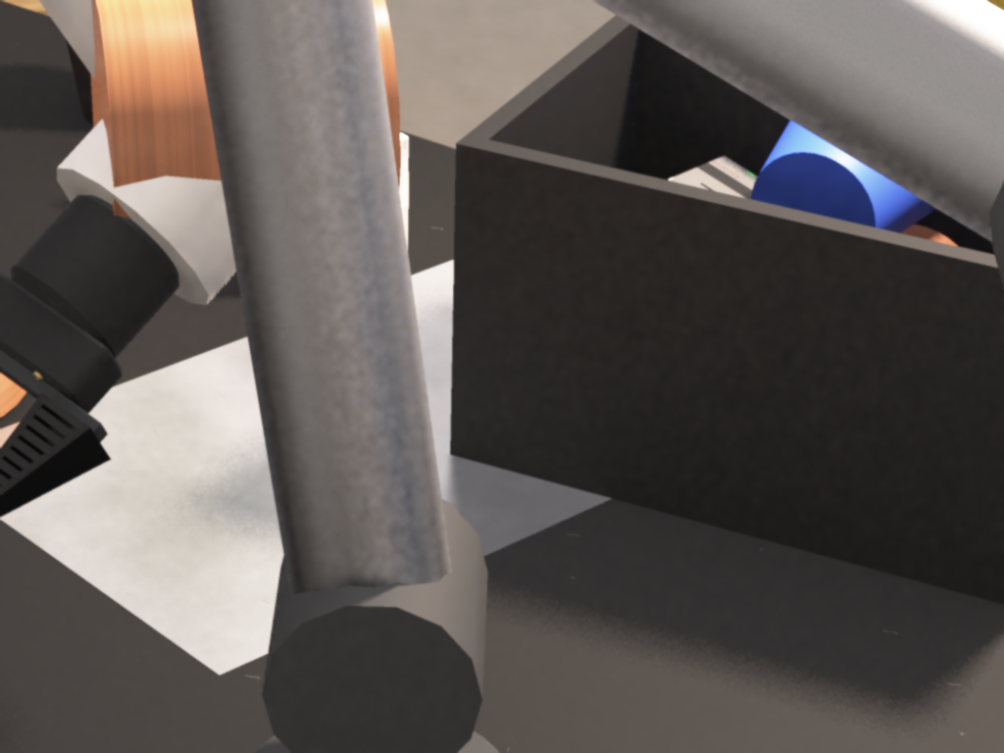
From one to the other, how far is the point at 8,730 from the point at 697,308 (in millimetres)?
373

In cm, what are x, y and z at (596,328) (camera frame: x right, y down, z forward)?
(4.5, -2.3, 152.8)

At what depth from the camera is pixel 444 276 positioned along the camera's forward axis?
1.772m

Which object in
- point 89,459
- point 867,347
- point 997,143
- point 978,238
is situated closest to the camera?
point 997,143

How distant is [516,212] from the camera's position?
152.0 cm

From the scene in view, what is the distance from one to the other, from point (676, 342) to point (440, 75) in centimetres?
279.3

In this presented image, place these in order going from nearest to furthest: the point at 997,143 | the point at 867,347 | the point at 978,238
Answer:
1. the point at 997,143
2. the point at 867,347
3. the point at 978,238

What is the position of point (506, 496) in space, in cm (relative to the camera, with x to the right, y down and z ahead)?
(0.2, 5.8, 156.6)

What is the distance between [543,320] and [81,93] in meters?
0.498

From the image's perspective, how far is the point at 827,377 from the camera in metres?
1.482

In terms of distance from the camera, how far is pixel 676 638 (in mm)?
1461

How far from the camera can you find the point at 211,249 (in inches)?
51.38

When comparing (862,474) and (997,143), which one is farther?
(862,474)

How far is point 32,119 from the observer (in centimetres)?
194.3

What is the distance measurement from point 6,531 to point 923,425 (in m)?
0.435

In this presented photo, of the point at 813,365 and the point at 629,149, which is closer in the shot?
the point at 813,365

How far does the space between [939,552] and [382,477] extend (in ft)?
1.268

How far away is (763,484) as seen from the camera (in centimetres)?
152.4

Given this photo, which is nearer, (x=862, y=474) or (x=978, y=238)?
(x=862, y=474)

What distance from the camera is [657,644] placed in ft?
4.777

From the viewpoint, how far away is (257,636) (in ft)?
4.767

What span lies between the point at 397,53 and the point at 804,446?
9.465 ft

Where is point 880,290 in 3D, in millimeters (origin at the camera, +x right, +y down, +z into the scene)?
(171, -39, 1449)
